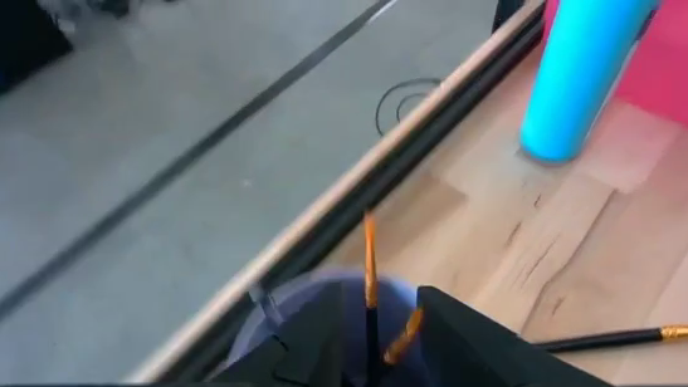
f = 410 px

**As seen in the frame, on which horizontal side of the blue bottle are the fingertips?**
Left.

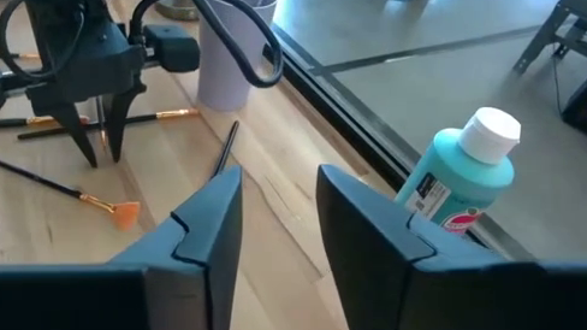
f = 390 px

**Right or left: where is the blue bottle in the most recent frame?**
Right.

